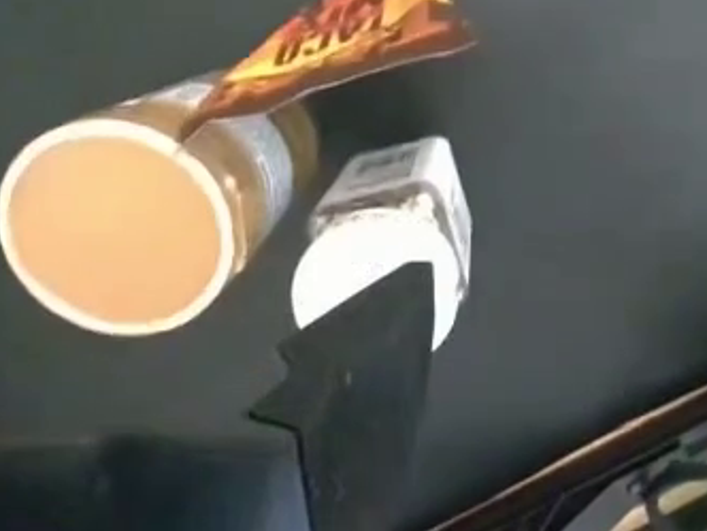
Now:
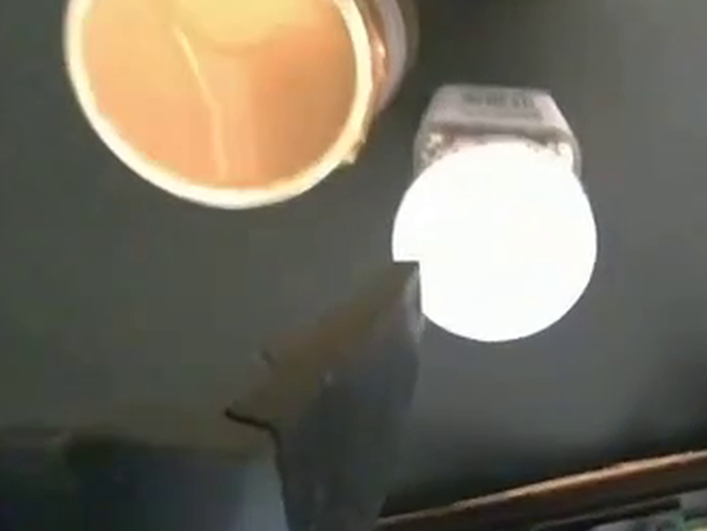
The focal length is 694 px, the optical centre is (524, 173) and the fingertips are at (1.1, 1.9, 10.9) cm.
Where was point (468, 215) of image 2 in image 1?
[349, 281]
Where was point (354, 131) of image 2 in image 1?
[227, 254]
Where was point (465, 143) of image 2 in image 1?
[342, 219]
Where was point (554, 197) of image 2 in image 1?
[410, 247]
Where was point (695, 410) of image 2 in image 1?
[685, 353]
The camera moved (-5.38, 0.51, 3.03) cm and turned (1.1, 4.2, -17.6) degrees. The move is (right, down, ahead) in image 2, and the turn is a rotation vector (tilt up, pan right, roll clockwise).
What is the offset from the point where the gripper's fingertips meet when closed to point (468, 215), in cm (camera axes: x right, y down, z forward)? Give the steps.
Match in image 1: (349, 281)
Lens distortion: small
Corrected for the turn = (349, 281) rotated by (-1.1, -4.2, 17.6) degrees = (267, 230)
Parallax in x = 267 - 468 = -201 px
Pixels from centre = 267 - 524 = -257 px
Depth = (focal length · move right - pixels from centre · move ahead) / parallax = (694 · (-5.38) - (-257) · 3.03) / (-201) = (-3733.72 - (-778.71)) / (-201) = -2955.01 / (-201) = 14.7 cm
Right of the camera = (x - centre x) · depth / focal length = (468 - 524) · 14.7 / 694 = -1.2 cm
Down from the camera = (y - centre y) · depth / focal length = (215 - 173) · 14.7 / 694 = 0.9 cm
Offset = (right, down, depth) - fingertips = (-1.2, 0.9, 14.7) - (1.1, 1.9, 10.9) = (-2.3, -1.0, 3.8) cm
If I closed now, would that point be between the fingertips? no
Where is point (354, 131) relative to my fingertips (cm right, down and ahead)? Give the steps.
Match in image 1: (227, 254)
Lens distortion: small
Corrected for the turn = (227, 254) rotated by (-1.1, -4.2, 17.6) degrees = (152, 165)
Parallax in x = 152 - 354 = -202 px
Pixels from centre = 152 - 524 = -372 px
Depth = (focal length · move right - pixels from centre · move ahead) / parallax = (694 · (-5.38) - (-372) · 3.03) / (-202) = (-3733.72 - (-1127.16)) / (-202) = -2606.56 / (-202) = 12.9 cm
Right of the camera = (x - centre x) · depth / focal length = (354 - 524) · 12.9 / 694 = -3.2 cm
Down from the camera = (y - centre y) · depth / focal length = (131 - 173) · 12.9 / 694 = -0.8 cm
Offset = (right, down, depth) - fingertips = (-3.2, -0.8, 12.9) - (1.1, 1.9, 10.9) = (-4.3, -2.7, 2.0) cm
If I closed now, would that point be between the fingertips? no
